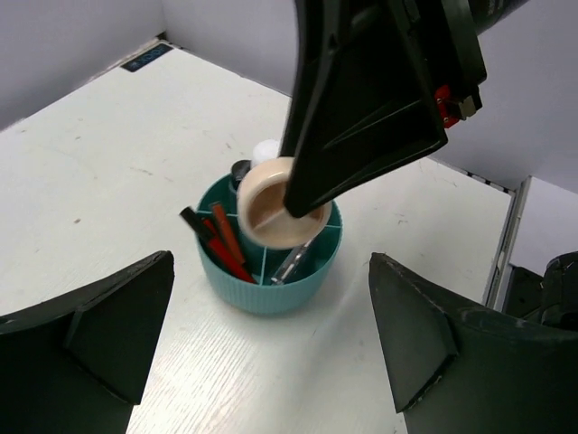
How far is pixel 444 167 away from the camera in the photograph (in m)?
0.557

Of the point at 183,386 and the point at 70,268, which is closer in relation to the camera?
the point at 183,386

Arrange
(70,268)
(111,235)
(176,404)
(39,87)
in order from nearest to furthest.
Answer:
(176,404) < (70,268) < (111,235) < (39,87)

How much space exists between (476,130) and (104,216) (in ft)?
1.841

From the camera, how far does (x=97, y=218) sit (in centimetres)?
45.3

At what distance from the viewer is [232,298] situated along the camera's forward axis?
357mm

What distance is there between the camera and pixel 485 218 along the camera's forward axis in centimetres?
50.2

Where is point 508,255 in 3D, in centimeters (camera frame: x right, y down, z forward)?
(29.9, 4.6, 46.5)

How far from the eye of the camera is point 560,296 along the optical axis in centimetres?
30.7

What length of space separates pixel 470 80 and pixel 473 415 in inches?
4.98

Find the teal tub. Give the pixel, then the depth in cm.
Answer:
(271,293), 32.4 cm

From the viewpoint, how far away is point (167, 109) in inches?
23.00

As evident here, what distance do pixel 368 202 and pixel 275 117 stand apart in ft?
0.717

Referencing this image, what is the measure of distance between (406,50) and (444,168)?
1.542ft

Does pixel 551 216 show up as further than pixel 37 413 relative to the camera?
Yes

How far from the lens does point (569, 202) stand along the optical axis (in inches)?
20.84

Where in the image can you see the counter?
(109,181)

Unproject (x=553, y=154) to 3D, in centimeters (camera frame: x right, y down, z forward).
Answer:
(40.2, -9.8, 52.0)

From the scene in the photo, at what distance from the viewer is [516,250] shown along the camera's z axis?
47.0 centimetres
